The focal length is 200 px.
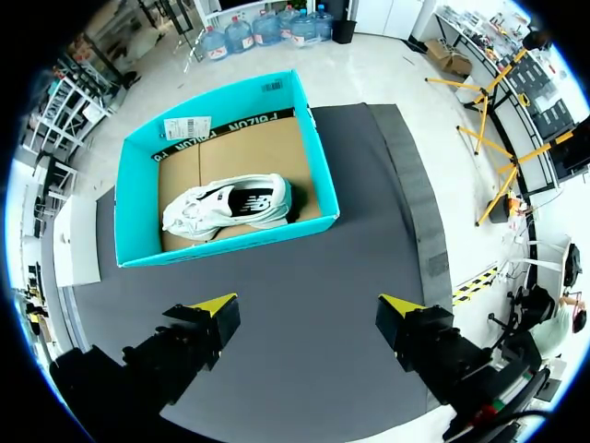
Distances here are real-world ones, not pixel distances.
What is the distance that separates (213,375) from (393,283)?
49.5cm

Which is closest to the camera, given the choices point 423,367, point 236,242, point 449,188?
point 423,367

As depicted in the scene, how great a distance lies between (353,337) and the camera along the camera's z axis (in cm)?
35.9

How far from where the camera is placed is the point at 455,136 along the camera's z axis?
1.267 meters

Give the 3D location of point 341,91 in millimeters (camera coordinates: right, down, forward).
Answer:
(273, -1133, 1322)

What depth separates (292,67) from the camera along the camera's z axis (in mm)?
1362

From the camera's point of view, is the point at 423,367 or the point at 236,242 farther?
the point at 236,242

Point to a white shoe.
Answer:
(231, 206)

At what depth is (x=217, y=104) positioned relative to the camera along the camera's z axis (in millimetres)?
297

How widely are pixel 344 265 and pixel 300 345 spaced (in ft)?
0.649

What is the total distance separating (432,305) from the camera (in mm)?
366

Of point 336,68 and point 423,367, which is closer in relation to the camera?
point 423,367

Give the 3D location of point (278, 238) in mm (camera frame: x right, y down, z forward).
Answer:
(-49, 19, 317)

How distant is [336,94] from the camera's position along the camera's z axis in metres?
1.317

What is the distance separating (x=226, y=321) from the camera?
96 millimetres

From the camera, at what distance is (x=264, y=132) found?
40.4 centimetres

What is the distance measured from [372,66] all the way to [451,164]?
1.226m

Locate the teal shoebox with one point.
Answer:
(139, 212)

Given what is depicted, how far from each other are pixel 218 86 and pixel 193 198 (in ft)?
5.904
